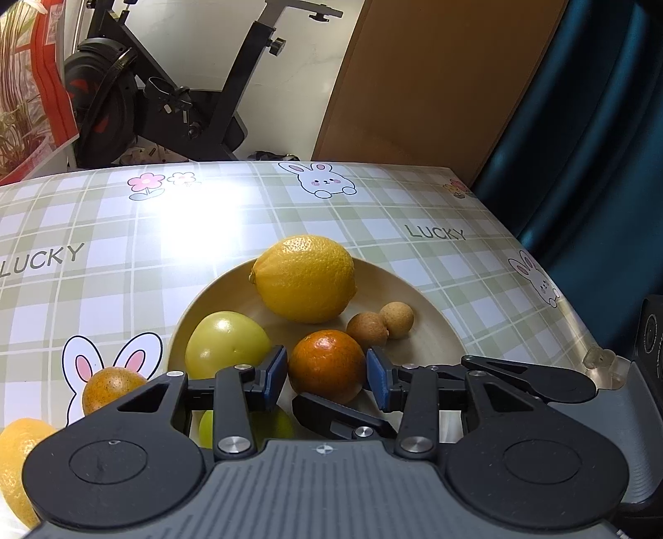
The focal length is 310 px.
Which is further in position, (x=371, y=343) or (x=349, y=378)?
(x=371, y=343)

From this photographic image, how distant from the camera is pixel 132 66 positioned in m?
0.629

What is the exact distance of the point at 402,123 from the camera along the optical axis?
1.559ft

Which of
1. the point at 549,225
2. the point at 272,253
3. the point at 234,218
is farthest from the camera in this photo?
the point at 549,225

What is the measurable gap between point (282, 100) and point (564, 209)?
3.145ft

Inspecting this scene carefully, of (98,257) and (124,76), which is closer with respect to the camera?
(98,257)

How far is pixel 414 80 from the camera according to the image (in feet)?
1.356

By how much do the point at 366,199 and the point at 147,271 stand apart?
9.57 inches

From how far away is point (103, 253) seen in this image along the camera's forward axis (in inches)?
7.81

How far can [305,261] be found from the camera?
0.571 ft

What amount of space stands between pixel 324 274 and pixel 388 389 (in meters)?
0.086

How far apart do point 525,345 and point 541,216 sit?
308 mm

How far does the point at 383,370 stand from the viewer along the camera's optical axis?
11.4 centimetres

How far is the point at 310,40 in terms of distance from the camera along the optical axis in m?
0.802

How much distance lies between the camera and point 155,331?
0.175 metres

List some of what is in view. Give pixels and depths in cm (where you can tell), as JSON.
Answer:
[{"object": "big lemon", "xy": [305, 278], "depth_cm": 17.3}, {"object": "green fruit", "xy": [226, 344], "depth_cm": 13.8}, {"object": "cream plate", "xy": [431, 319], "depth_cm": 21.8}, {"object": "orange-yellow fruit", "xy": [110, 388], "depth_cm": 10.9}, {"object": "checked tablecloth", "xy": [124, 249], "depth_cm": 20.7}, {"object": "yellow fruit", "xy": [19, 464]}]

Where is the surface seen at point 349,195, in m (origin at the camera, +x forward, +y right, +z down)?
(0.340, 0.028, -0.096)

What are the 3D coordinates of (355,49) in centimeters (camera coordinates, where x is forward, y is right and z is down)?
(38.8, 4.8, -36.4)
